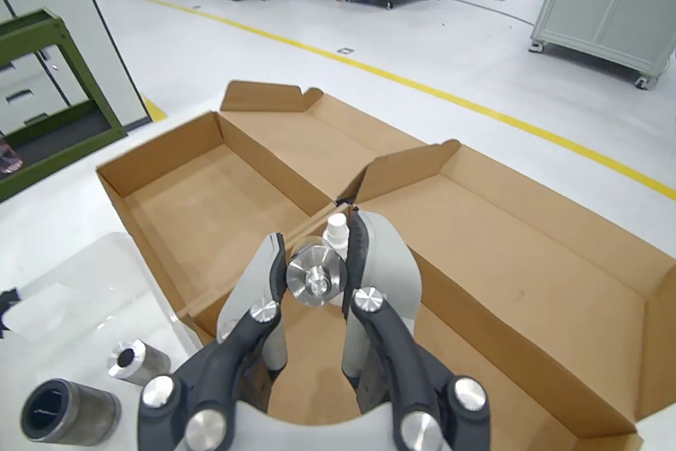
- the dark bushing near [71, 416] span across (cm): 5.5
- deeper of the white bottle near [338, 228] and the silver sleeve near [134, 359]: silver sleeve
- longest extent of the dark bushing near [71, 416] (cm): 8.2
- viewer distance to the dark bushing near [71, 416] (cm): 23.3
